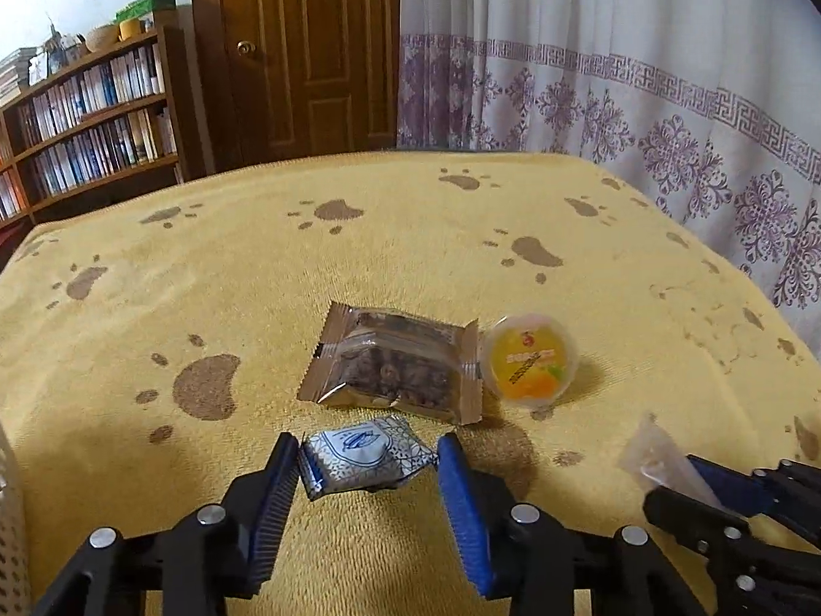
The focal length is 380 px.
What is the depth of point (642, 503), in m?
0.129
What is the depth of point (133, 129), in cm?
106.7
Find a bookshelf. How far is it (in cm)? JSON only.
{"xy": [108, 130], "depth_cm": 104.2}
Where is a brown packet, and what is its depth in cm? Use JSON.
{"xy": [374, 357], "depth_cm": 16.7}
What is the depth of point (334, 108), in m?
1.334
